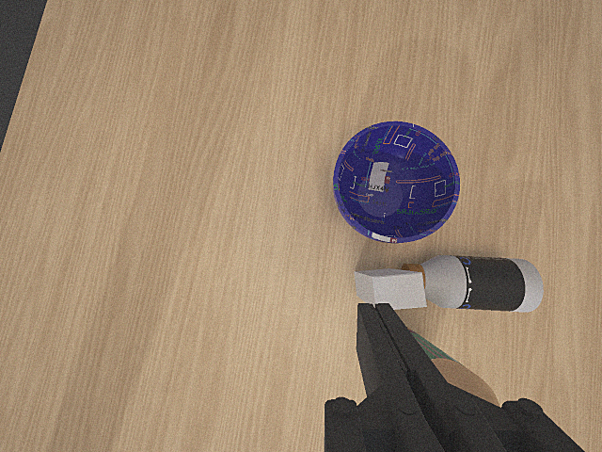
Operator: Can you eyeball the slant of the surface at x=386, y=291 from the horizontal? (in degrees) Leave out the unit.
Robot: 0
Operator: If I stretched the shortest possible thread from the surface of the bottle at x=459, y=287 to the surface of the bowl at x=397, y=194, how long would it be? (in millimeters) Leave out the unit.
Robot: 23
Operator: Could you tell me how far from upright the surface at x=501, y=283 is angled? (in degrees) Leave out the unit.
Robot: 87
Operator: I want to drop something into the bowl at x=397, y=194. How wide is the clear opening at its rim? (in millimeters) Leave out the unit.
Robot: 102
